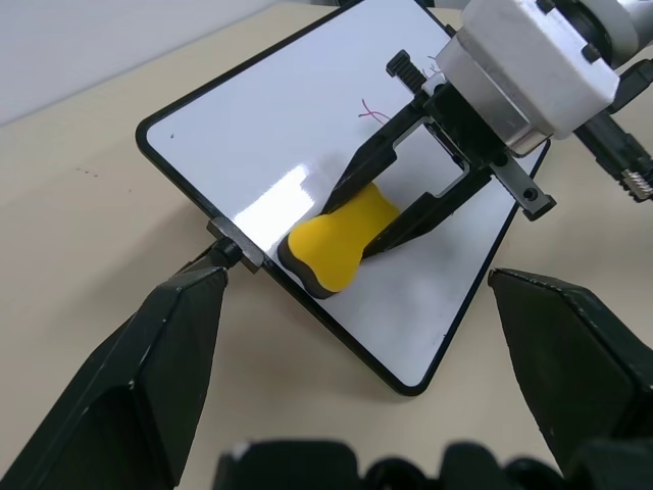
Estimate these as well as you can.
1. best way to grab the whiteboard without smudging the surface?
grip it by the black frame
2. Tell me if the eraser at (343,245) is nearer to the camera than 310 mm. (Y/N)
Y.
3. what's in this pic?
A robot gripper with black fingers is holding a yellow and black eraser on a black-framed whiteboard, while a second gripper reaches in at the board's edge over a beige table.
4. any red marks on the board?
yes, a small red scribble
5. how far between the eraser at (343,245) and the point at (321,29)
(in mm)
153 mm.
